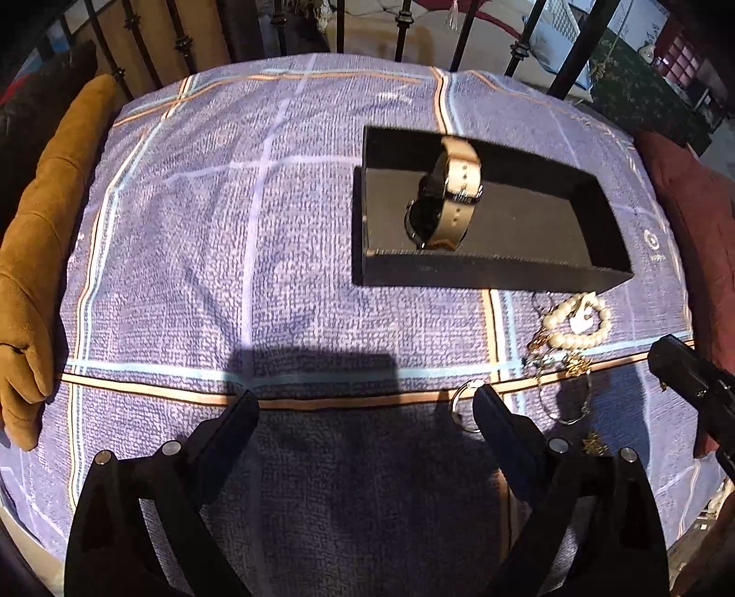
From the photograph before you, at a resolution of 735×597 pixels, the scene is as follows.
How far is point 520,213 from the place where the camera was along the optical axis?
0.187m

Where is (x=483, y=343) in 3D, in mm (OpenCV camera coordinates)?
(70, 20, 157)

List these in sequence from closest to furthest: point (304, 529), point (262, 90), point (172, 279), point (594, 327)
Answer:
point (304, 529)
point (172, 279)
point (594, 327)
point (262, 90)

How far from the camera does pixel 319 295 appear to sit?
0.154 m

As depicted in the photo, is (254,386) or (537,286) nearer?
(254,386)

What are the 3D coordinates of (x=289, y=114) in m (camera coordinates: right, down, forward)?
(-0.067, -0.170, 0.195)

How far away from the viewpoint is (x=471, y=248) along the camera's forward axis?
0.571 feet

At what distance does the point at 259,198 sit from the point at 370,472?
7.11 inches

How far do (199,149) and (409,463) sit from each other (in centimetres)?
27.8

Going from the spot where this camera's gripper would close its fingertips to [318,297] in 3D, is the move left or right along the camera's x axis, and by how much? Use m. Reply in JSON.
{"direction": "left", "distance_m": 0.027}

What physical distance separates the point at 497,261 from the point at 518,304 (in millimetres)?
55

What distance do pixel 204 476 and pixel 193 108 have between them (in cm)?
32.4

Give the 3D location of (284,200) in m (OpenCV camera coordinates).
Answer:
(-0.055, -0.072, 0.171)

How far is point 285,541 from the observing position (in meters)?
0.107

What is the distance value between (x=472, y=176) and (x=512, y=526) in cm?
20.3

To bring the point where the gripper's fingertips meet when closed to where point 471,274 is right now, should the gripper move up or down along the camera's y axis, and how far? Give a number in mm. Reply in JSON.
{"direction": "up", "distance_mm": 54}

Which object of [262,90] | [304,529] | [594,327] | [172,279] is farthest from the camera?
[262,90]

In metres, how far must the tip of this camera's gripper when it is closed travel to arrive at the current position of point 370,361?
0.018

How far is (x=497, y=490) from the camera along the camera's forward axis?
126 millimetres

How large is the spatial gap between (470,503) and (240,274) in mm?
190

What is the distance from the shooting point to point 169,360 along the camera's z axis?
13.4cm

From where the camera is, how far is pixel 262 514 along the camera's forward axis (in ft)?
0.368

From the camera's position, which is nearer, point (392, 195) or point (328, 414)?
point (328, 414)

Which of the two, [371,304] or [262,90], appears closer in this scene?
[371,304]

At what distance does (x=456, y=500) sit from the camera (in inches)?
4.90

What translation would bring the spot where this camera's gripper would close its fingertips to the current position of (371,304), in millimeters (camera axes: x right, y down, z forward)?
(3, -37, 27)

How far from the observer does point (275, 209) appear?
16.9 centimetres
